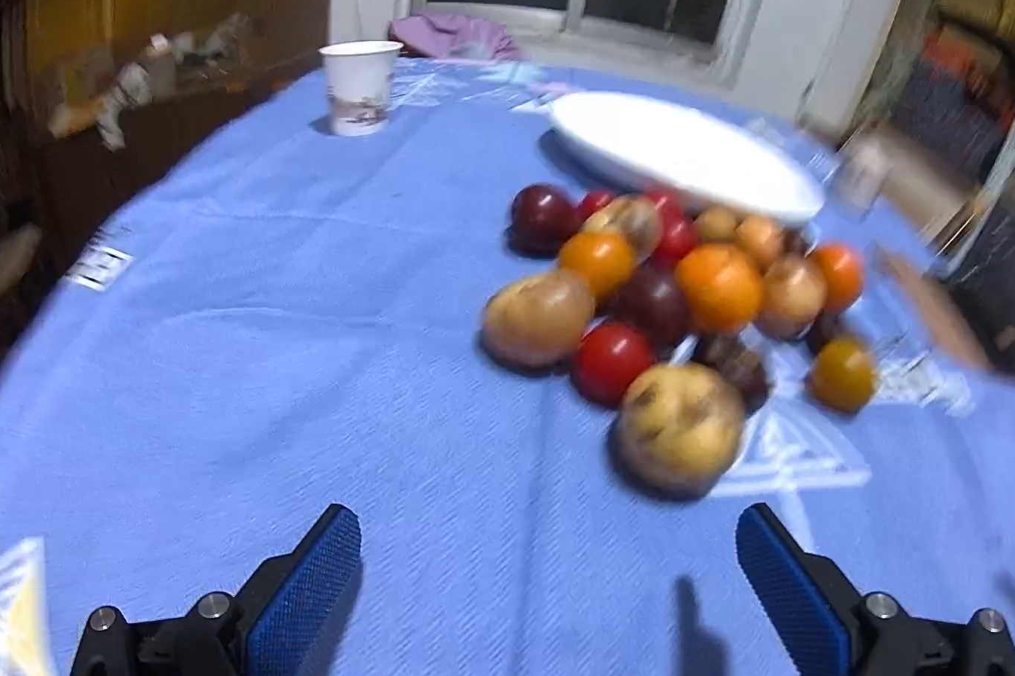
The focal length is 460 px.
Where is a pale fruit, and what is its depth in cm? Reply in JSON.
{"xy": [679, 428], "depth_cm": 14.3}
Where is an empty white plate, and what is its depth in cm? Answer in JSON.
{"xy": [682, 152], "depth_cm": 41.0}
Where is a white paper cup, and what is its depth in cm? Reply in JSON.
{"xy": [361, 85], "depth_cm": 30.9}
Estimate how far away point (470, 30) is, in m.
0.945
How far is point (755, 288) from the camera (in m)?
0.210
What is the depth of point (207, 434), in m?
0.140
